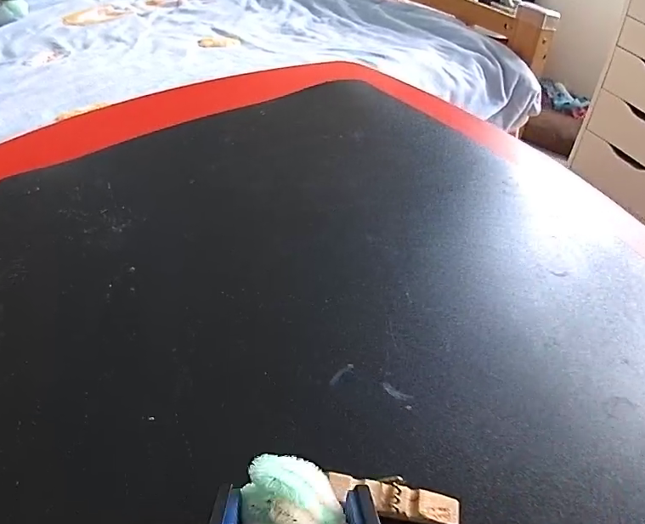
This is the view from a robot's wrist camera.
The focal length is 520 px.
quick q: the surface at <455, 340> under 13 cm from the cam?

No.

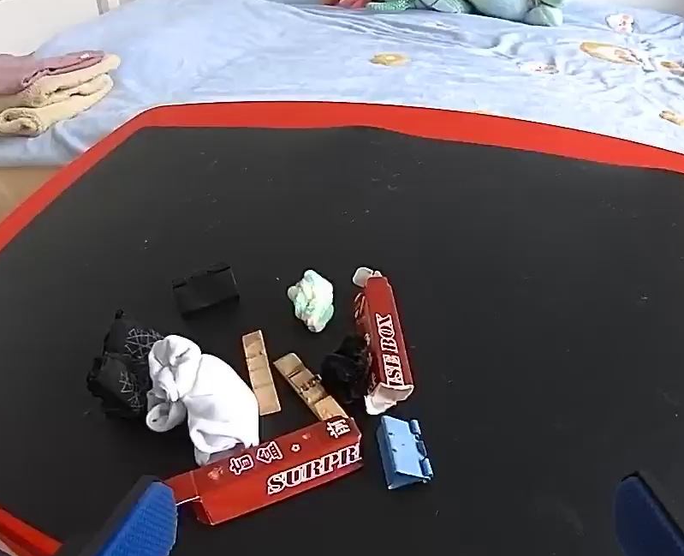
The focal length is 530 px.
quick q: the surface at <185, 12> under 70 cm from the cam?

No.

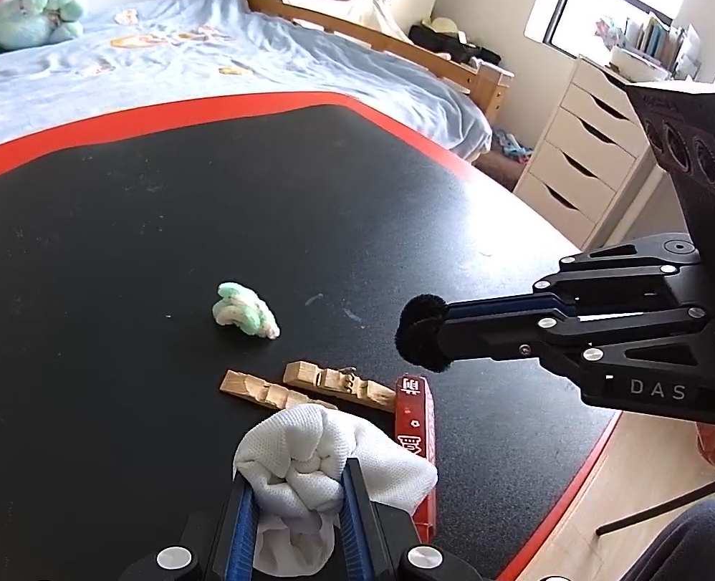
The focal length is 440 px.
quick q: the surface at <95, 576> under 5 cm from the cam?

No.

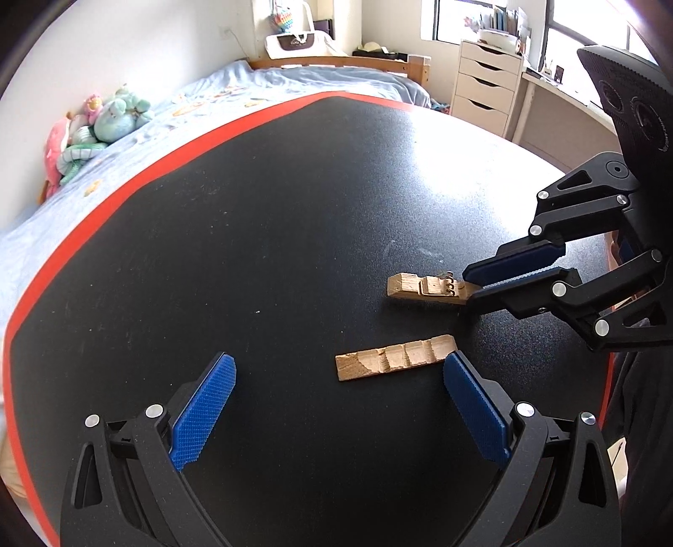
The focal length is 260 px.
quick q: the surface at <443, 188> under 40 cm from the cam?

Yes.

